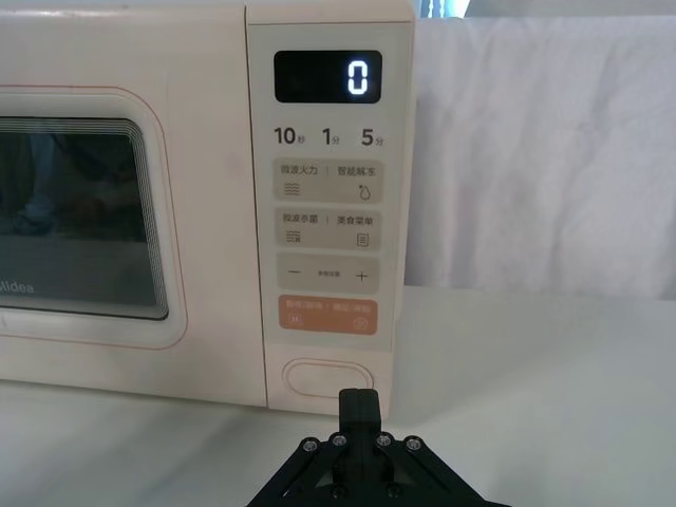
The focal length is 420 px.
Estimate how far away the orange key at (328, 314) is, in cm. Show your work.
Real span ≈ 5.9 cm
Edges: (279, 311), (377, 318)
Apparent span = √((377 - 279)² + (318 - 311)²) = 98 px
Distance = focal length · real span / apparent span = 420 · 5.9 / 98 = 25.3 cm
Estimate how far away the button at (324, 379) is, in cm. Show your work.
Real span ≈ 5.8 cm
Edges: (283, 376), (371, 383)
Apparent span = √((371 - 283)² + (383 - 376)²) = 88 px
Distance = focal length · real span / apparent span = 420 · 5.8 / 88 = 27.7 cm
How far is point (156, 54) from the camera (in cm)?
21.0
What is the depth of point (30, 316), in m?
0.283
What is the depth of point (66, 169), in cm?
24.5
